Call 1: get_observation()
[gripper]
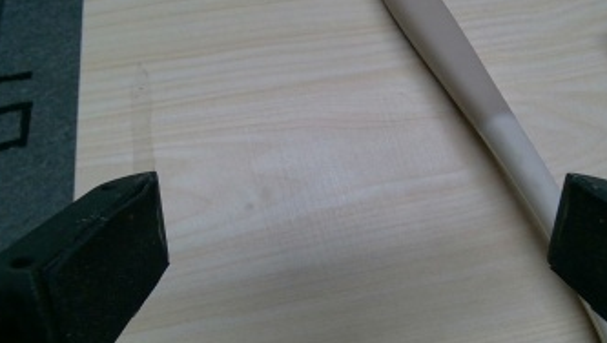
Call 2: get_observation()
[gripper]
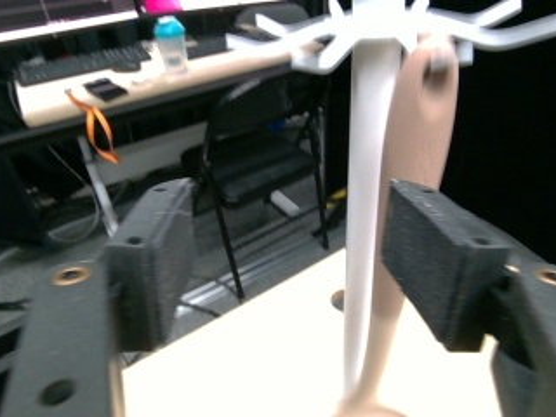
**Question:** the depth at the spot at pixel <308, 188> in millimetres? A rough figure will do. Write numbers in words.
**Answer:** Two thousand fifteen millimetres.

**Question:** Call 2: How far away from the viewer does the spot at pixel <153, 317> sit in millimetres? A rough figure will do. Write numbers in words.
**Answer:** Seventy-six millimetres.

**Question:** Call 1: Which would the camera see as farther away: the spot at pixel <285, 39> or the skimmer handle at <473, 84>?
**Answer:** The spot at pixel <285, 39>.

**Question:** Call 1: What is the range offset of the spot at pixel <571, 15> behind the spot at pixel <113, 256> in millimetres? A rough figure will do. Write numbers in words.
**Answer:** One hundred thirty millimetres.

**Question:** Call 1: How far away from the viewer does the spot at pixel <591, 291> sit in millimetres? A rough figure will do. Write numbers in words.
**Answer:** Seventy-nine millimetres.

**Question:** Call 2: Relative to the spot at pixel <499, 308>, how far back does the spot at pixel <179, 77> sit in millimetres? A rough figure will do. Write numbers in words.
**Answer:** One thousand eighty-six millimetres.

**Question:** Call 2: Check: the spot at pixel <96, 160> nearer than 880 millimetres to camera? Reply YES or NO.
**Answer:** NO.

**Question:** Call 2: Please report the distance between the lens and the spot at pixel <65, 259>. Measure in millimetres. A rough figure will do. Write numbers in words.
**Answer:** One thousand six hundred eight millimetres.

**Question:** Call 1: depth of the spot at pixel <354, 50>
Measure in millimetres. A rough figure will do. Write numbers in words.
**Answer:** Two hundred four millimetres.

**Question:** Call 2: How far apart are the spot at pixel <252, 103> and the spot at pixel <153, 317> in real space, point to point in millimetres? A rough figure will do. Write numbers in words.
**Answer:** One thousand eighty-eight millimetres.

